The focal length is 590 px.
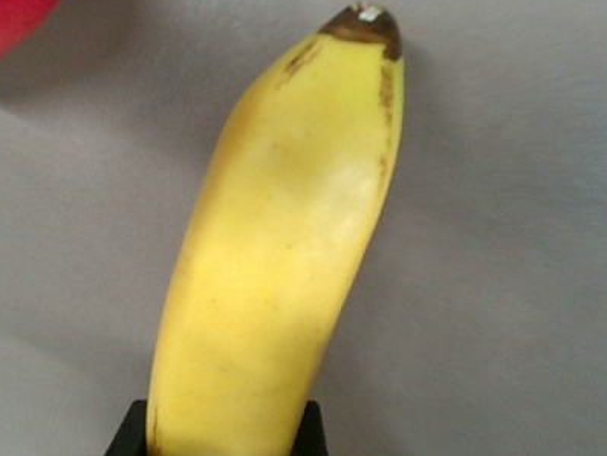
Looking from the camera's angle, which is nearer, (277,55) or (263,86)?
(263,86)

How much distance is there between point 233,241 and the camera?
11.2 cm

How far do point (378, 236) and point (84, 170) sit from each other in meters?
0.081

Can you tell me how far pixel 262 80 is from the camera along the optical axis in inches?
4.58

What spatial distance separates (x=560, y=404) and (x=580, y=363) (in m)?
0.014

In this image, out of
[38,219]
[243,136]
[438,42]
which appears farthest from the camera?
[38,219]

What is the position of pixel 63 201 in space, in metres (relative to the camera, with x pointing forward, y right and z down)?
(0.161, -0.067, -0.007)

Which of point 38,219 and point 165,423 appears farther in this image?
point 38,219

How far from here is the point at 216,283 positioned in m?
0.114

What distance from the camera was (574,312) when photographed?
0.165m

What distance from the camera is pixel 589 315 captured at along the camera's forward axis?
0.165 metres

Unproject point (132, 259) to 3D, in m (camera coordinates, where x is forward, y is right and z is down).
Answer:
(0.166, -0.049, 0.009)

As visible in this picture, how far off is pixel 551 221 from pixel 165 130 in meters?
0.102

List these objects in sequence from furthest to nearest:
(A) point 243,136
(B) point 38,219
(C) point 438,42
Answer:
(B) point 38,219
(C) point 438,42
(A) point 243,136

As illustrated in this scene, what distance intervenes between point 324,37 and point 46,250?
0.342 feet

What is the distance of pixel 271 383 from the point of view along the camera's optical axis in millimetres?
118

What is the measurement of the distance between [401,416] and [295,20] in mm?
116

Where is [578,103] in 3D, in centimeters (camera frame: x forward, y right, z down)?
(14.6, 6.6, -3.0)

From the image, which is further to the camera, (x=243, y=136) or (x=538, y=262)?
(x=538, y=262)

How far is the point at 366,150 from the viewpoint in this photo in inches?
4.29

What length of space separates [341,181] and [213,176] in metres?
0.027

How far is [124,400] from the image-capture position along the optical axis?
0.182 meters

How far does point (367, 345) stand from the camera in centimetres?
17.1
